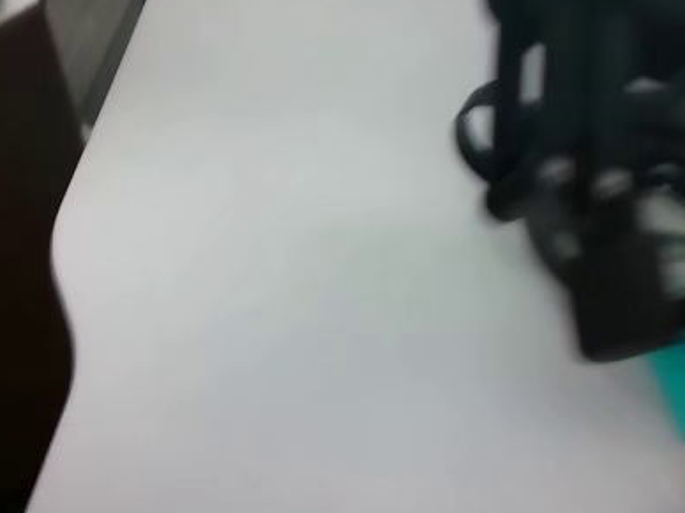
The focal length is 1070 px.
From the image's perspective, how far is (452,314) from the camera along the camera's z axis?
0.298 m

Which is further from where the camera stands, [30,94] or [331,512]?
[30,94]

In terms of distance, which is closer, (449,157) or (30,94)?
(449,157)

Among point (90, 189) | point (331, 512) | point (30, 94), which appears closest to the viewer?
point (331, 512)

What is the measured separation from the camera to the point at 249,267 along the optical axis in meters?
0.310

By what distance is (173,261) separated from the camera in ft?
1.023

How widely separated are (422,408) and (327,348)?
3.1 centimetres

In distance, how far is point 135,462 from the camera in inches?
10.92

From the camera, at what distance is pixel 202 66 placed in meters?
0.356

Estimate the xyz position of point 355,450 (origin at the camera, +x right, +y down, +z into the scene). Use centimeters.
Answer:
(0.3, 5.0, 27.7)

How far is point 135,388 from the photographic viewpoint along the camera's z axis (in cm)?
28.9

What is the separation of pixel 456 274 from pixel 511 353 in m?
0.029

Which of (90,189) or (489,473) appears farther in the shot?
(90,189)

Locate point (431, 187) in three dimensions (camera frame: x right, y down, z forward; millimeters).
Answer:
(27, -21, 323)

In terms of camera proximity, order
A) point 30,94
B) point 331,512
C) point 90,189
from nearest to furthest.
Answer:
point 331,512 → point 90,189 → point 30,94

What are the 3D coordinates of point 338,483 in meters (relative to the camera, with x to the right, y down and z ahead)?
(-0.001, 0.058, 0.272)

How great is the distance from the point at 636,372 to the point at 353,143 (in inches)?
4.36

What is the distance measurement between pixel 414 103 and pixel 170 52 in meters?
0.085

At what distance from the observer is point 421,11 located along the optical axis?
36.5 cm

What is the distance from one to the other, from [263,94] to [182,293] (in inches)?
3.10

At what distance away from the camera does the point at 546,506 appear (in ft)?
0.874

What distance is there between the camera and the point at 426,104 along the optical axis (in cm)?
34.2

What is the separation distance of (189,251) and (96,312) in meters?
0.032
